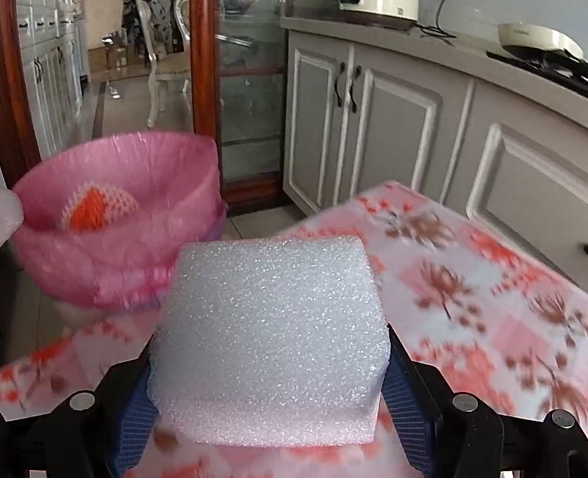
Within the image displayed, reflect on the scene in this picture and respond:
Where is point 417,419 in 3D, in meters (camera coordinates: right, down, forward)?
(0.029, 0.041, 0.071)

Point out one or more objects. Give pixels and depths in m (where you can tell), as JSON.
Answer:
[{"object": "pink-lined trash bin", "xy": [116, 220]}, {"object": "floral desk", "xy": [532, 324], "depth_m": 0.291}]

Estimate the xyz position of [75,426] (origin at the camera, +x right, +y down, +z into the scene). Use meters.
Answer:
(-0.047, 0.040, 0.058)

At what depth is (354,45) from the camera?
809 mm

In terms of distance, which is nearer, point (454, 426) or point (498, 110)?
point (454, 426)

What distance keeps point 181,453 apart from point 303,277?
167 millimetres

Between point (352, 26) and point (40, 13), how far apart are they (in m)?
1.68

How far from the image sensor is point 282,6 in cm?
118.4

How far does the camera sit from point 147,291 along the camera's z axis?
0.28 m

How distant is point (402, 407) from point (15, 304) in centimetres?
136.0

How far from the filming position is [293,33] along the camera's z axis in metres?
1.05

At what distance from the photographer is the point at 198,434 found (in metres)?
0.09

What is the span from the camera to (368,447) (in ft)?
0.66

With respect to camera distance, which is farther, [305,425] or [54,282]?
[54,282]

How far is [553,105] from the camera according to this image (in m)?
0.40

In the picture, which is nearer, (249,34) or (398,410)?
(398,410)

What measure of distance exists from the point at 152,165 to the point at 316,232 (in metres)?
0.23

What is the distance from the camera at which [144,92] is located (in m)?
3.23
